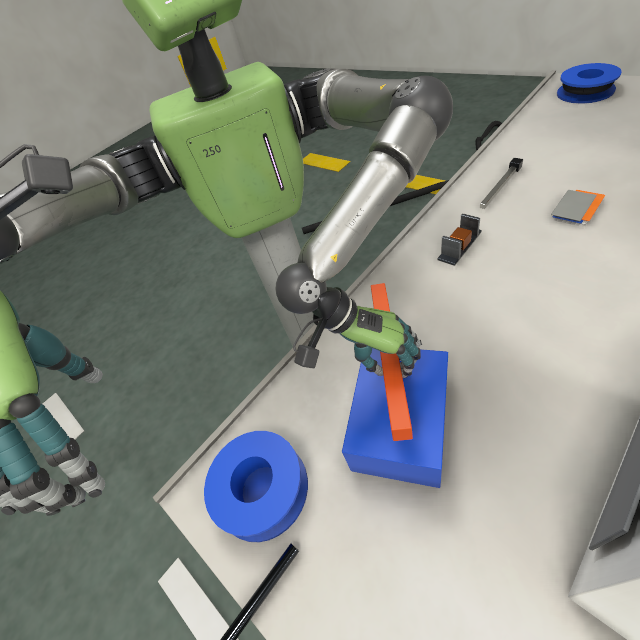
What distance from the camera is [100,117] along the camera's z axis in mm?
4430

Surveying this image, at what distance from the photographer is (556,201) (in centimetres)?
104.1

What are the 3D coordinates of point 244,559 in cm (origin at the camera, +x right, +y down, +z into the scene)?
(-13.0, 41.3, 65.0)

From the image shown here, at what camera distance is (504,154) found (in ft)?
4.050

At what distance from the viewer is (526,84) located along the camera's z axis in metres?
3.284

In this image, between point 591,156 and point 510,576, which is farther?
point 591,156

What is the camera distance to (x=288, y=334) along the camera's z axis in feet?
4.480

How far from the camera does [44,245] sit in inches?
132.25

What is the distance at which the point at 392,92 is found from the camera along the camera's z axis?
1.910ft

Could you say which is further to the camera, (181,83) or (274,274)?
(181,83)

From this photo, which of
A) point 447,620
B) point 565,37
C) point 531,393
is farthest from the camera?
point 565,37

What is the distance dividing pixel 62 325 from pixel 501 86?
4.061 metres

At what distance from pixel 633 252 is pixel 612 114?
26.73 inches

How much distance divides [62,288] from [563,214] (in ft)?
10.480

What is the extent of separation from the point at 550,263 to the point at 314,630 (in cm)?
89.4

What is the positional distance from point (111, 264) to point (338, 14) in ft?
11.859

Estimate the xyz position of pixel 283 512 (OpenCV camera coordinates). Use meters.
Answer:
(-0.061, 0.320, 0.627)

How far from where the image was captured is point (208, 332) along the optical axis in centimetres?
222.1

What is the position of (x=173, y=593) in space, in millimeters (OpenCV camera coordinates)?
(-540, 1009, 1391)

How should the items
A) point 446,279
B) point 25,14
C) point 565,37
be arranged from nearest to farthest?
point 446,279 < point 565,37 < point 25,14

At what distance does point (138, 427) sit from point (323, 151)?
2.651m

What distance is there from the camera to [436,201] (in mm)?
1150
